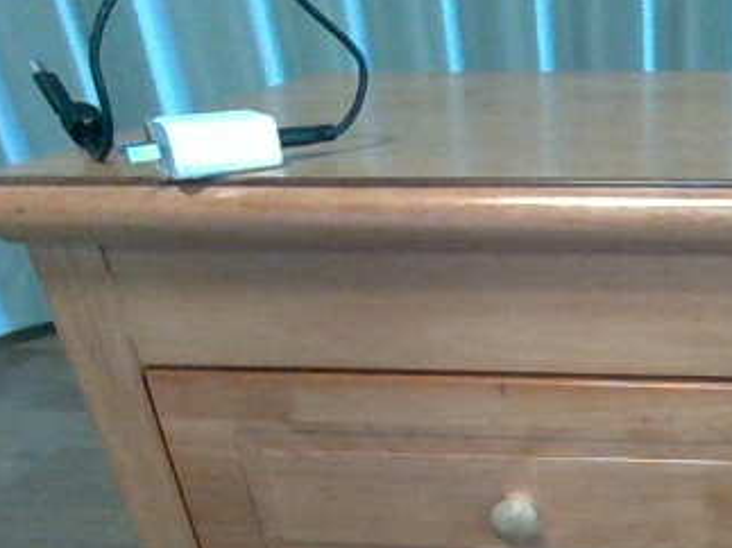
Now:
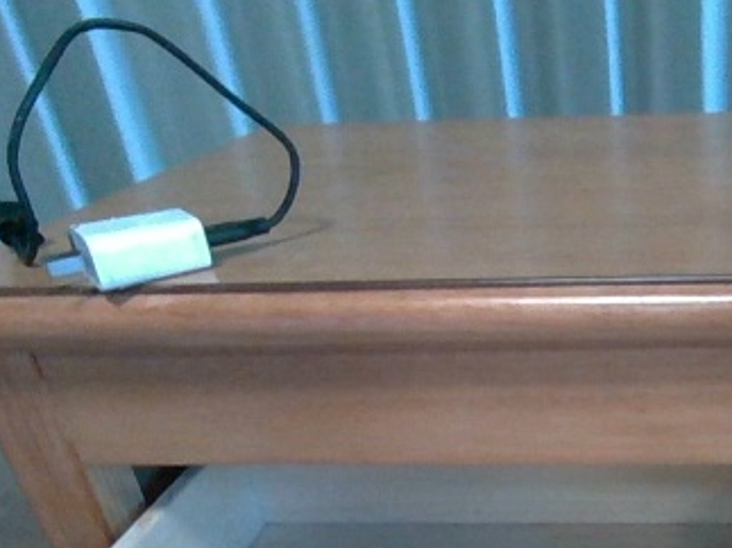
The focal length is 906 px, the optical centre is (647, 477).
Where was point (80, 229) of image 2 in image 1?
[159, 120]
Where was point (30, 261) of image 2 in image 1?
[102, 159]
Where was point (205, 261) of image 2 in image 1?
[275, 159]
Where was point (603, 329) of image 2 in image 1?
[666, 230]
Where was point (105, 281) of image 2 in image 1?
[181, 170]
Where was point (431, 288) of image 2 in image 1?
[498, 187]
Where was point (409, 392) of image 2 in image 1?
[469, 295]
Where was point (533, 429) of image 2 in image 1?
[589, 335]
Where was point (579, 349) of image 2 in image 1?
[639, 254]
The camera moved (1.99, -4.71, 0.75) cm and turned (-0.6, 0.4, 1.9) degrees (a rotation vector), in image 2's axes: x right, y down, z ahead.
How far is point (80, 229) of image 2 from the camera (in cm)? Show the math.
Match in image 1: (159, 120)
Lens distortion: too large to triangulate
Depth ≈ 37.7 cm
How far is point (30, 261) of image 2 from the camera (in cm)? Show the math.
Match in image 1: (102, 159)
Lens distortion: too large to triangulate
Depth ≈ 41.7 cm
